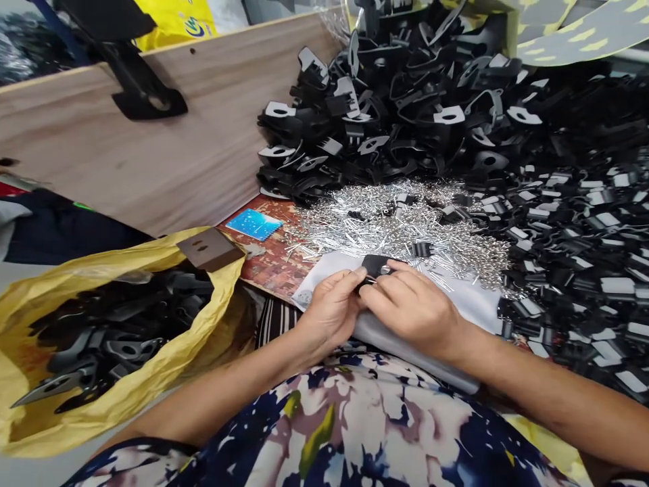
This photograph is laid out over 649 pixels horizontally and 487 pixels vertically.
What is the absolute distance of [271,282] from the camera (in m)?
0.419

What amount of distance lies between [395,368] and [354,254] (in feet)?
0.785

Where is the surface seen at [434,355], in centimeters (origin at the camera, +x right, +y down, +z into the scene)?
(11.3, 15.3, 20.5)

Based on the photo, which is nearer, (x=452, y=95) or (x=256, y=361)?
(x=256, y=361)

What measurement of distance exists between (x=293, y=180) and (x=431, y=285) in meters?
0.412

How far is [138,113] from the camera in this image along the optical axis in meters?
0.290

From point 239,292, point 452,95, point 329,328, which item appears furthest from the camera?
point 239,292

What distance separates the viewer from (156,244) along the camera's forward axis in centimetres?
43.1

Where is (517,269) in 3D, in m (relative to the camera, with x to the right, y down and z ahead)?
(0.346, 0.062, 0.334)

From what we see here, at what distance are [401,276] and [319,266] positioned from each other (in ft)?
0.707

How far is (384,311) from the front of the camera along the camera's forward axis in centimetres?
19.8

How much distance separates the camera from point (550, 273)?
1.094 feet

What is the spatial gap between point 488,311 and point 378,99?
0.542 m

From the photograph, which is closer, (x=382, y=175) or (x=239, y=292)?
(x=382, y=175)

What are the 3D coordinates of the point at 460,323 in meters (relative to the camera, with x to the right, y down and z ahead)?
(0.139, 0.109, 0.200)

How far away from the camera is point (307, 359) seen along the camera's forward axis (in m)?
0.254

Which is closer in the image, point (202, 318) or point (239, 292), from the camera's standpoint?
point (202, 318)

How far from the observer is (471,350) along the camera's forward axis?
19.5cm

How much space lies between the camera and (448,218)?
39.4cm

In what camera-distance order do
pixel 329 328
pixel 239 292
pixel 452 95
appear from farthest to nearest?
pixel 239 292 → pixel 452 95 → pixel 329 328

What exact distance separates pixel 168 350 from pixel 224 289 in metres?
0.130

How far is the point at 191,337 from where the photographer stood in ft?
1.163

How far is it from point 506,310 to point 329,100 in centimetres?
56.8
